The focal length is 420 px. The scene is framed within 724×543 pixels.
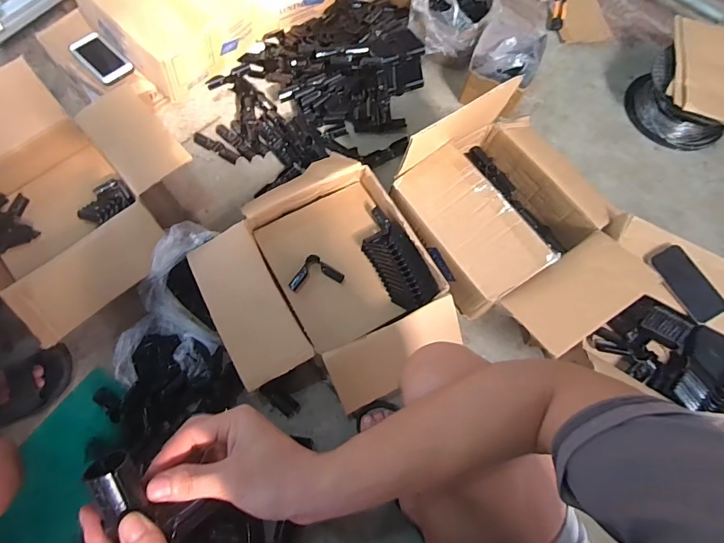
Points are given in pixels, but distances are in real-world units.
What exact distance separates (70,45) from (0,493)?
3.135 ft

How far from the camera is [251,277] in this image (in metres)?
0.748

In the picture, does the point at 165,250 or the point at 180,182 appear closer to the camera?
the point at 165,250

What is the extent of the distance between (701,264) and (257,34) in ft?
3.691

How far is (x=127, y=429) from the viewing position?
753 millimetres

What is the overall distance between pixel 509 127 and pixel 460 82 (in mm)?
261

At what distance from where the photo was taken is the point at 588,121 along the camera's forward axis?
1123mm

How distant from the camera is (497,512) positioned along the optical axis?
0.465 m

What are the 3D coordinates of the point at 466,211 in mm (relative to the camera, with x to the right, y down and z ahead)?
(192, -113, 820)

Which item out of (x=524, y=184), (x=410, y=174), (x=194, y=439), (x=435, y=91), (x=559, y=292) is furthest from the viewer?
(x=435, y=91)

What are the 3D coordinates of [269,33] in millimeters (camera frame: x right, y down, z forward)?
(-256, -652, 1130)

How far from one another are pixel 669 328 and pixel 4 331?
1290 mm

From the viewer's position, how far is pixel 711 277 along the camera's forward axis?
85.3 cm

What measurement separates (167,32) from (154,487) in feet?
2.928

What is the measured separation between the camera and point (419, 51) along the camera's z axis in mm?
1101

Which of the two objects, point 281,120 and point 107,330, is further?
point 281,120

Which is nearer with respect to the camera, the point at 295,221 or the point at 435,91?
the point at 295,221

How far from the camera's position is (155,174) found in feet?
2.719

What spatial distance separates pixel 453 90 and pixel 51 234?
40.84 inches

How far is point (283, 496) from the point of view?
297 mm

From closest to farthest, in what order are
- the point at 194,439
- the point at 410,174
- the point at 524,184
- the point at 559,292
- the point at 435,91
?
the point at 194,439
the point at 559,292
the point at 410,174
the point at 524,184
the point at 435,91

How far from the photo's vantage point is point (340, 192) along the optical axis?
907mm

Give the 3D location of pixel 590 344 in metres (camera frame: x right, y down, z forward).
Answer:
(0.433, 0.140, 0.858)
